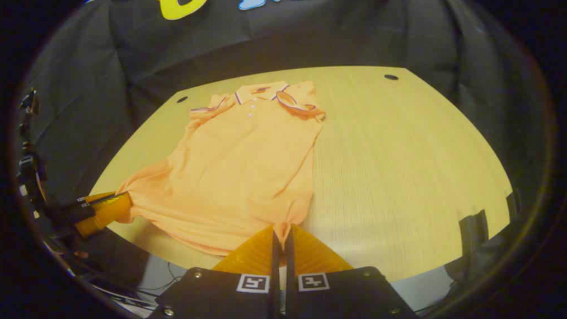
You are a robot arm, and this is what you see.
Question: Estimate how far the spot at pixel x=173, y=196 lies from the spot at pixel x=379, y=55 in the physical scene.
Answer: 33.7in

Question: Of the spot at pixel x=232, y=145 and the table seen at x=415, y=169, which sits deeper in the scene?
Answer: the spot at pixel x=232, y=145

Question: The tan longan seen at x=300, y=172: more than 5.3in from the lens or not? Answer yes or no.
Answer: not in this picture

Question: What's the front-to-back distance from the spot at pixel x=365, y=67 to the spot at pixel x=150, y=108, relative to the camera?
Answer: 8.9in

